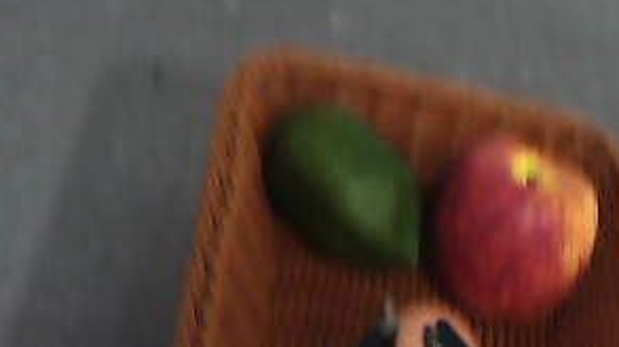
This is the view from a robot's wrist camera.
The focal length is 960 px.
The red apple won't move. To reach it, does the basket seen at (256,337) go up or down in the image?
up

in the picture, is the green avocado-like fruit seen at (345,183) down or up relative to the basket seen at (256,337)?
up

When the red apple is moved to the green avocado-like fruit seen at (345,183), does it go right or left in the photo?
left

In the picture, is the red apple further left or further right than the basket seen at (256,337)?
right

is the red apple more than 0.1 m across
no

